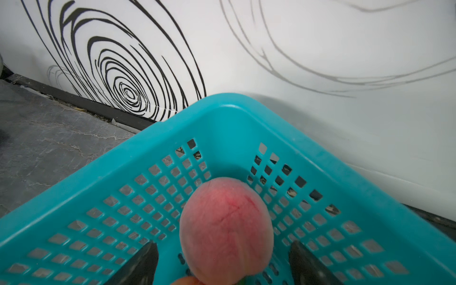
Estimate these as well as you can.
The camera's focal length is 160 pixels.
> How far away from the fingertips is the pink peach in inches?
0.2 inches.
